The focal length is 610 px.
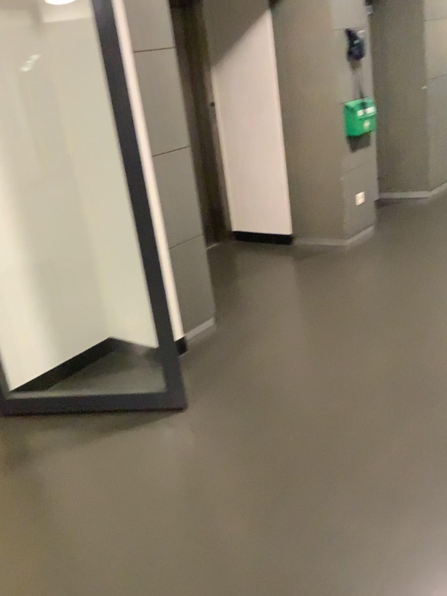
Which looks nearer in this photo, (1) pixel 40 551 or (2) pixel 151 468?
(1) pixel 40 551

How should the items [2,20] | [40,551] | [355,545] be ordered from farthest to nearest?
[2,20]
[40,551]
[355,545]

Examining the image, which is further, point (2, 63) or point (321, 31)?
point (321, 31)

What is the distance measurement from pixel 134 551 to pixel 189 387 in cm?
109

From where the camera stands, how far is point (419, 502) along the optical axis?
6.75ft

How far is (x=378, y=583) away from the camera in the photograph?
5.81 feet

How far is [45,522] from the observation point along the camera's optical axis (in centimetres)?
223

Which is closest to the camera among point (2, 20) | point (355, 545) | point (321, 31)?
point (355, 545)

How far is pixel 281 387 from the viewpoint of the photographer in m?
2.91

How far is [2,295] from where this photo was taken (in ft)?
9.90

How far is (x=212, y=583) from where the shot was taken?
1.86m

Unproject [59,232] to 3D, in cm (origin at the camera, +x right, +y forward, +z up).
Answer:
(-88, 327, 35)

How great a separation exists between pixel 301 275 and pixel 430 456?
223 centimetres

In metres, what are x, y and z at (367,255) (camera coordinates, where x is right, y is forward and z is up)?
(1.06, 4.55, 0.31)

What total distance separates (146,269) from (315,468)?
1127mm

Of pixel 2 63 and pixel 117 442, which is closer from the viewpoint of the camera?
pixel 117 442

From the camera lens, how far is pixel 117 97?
2600mm

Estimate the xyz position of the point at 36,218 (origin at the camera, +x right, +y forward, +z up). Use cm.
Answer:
(-96, 315, 41)

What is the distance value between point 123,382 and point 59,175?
1140 mm

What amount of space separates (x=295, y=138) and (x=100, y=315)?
2338 millimetres

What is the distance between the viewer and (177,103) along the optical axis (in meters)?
3.39

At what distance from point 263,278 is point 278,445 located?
206cm

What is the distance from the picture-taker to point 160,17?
309 cm
